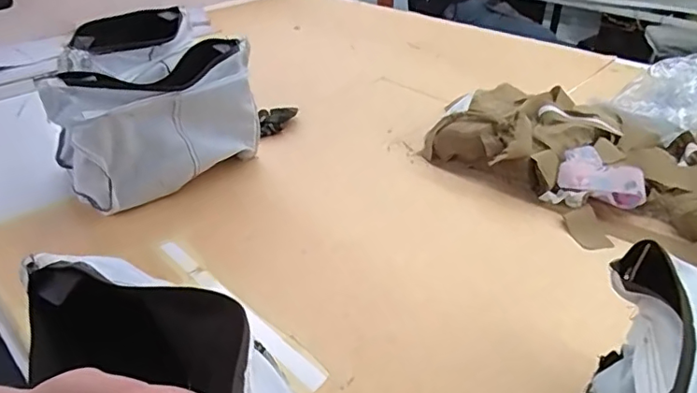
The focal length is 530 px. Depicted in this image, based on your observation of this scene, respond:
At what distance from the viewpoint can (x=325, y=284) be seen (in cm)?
60.9

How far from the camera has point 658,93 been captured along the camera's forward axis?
896mm

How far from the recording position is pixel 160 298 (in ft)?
1.033

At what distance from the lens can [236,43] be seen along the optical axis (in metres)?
0.784

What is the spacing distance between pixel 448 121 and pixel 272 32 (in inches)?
36.10

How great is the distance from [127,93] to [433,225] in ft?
1.386

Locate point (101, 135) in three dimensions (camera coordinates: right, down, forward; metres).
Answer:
(-0.299, -0.074, 0.636)

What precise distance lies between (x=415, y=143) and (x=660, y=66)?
18.45 inches

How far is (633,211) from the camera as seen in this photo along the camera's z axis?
712 mm

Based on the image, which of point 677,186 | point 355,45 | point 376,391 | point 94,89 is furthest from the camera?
point 355,45

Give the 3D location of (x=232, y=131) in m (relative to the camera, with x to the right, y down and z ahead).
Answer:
(-0.170, -0.095, 0.767)

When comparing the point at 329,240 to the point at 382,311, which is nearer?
the point at 382,311

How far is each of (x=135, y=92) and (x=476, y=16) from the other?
196.5cm

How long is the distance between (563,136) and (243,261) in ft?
1.634

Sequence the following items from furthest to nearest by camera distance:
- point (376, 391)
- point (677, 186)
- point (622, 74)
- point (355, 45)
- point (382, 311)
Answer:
point (355, 45) → point (622, 74) → point (677, 186) → point (382, 311) → point (376, 391)

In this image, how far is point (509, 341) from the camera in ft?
1.761

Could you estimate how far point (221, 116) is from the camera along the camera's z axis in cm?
74.7

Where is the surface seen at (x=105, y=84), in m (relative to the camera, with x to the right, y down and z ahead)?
(-0.294, -0.135, 0.635)

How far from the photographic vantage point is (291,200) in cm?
73.9

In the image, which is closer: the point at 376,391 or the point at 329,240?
the point at 376,391

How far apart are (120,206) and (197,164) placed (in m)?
0.119

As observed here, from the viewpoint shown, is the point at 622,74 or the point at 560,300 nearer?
the point at 560,300

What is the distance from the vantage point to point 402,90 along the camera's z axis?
107.1cm
